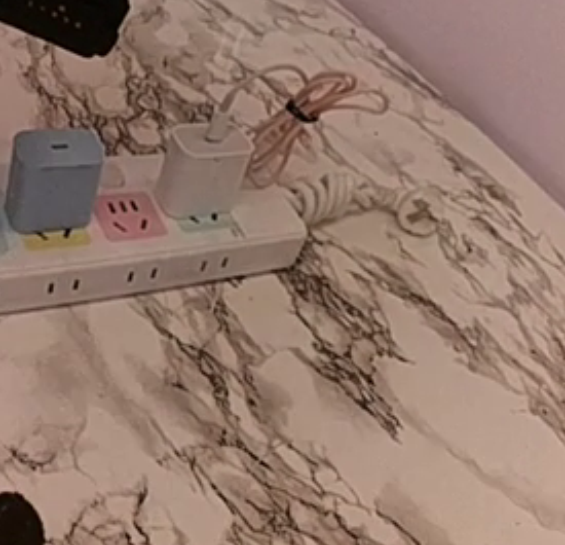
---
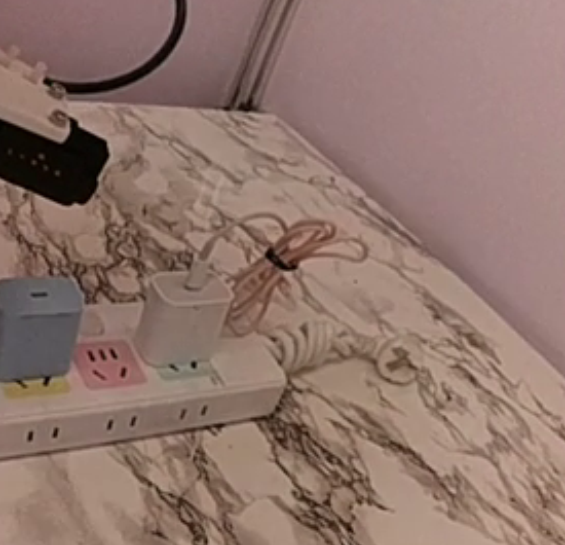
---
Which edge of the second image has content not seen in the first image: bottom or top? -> top
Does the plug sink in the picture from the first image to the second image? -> yes
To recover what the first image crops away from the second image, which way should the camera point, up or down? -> up
